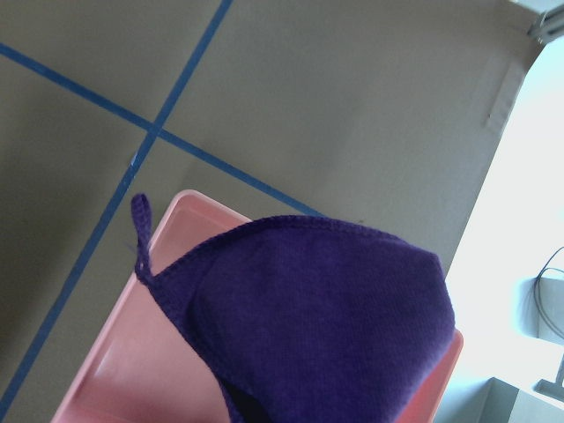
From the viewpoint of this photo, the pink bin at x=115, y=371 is 0.413 metres away.
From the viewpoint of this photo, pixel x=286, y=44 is 0.478 metres away.
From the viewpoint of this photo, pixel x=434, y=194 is 0.537 metres away.
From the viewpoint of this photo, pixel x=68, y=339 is 0.405 metres away.
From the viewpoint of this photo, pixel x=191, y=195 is 0.343 metres away.
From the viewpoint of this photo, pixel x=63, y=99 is 0.406 metres away.
